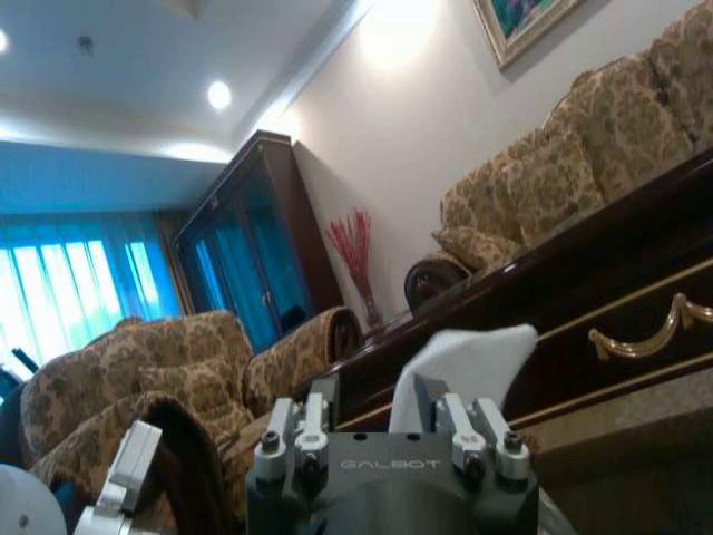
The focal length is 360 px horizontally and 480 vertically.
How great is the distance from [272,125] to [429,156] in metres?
1.682

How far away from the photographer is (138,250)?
3686 millimetres

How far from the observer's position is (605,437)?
3.587 feet

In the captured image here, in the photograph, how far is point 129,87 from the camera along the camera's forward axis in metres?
2.766

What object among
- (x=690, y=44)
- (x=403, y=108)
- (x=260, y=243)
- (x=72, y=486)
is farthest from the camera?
(x=260, y=243)

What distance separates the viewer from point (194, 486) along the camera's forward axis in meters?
0.991

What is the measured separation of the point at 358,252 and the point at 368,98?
3.155 feet

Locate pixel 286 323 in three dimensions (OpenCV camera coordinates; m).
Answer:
(-0.664, 0.346, 3.241)

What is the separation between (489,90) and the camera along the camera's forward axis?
99.23 inches

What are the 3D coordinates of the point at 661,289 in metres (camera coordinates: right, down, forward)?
(0.433, 0.019, 0.519)

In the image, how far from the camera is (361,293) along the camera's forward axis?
298.6 centimetres

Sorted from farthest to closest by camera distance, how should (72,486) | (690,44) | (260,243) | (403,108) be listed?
(260,243)
(403,108)
(690,44)
(72,486)

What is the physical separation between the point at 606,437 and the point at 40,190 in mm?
3869

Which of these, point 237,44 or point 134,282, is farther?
point 134,282

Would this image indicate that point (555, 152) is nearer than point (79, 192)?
Yes

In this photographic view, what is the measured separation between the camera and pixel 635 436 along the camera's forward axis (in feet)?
3.370

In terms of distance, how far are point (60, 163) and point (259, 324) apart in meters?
1.785

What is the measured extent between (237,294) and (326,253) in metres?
0.956

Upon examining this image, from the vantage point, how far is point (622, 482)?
0.904 m

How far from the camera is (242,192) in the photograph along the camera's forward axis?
10.832 feet

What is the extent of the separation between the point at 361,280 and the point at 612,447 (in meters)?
2.103

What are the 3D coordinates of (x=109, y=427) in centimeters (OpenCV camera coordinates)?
(-62.6, 29.0, 89.1)

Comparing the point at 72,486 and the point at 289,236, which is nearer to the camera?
the point at 72,486
